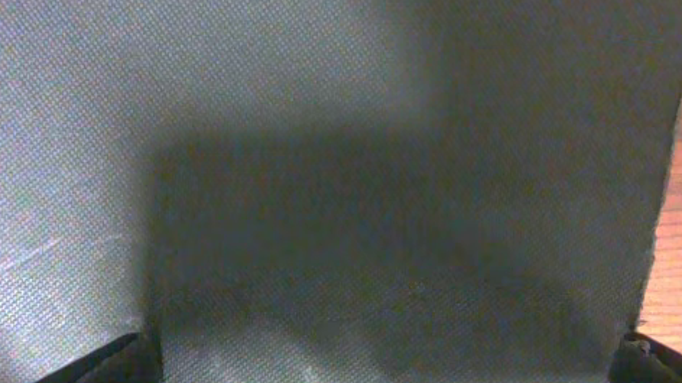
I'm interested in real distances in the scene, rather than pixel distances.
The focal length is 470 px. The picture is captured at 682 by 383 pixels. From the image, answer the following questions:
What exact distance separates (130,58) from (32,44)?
3.7 cm

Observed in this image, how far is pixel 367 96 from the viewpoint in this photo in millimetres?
185

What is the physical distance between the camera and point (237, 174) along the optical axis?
19.0 cm

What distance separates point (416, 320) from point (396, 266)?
0.93 inches

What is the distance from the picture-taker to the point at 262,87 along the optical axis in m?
0.187

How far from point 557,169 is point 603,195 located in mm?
22

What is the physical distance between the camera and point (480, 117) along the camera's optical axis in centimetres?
18.3

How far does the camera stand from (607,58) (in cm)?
17.8

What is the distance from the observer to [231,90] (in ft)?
0.616

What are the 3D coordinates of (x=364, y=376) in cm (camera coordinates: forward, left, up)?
(19.4, -1.0, -7.7)

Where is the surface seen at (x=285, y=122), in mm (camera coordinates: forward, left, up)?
(187, 21, 27)

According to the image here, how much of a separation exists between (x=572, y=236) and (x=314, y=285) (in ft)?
0.351

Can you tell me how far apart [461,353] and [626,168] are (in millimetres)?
101

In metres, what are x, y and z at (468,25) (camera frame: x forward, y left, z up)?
(0.181, -0.050, 0.065)

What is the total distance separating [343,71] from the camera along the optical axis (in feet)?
0.606

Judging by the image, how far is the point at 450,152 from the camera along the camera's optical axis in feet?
0.607

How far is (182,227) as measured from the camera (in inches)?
7.57

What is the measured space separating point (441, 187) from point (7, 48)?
176 millimetres
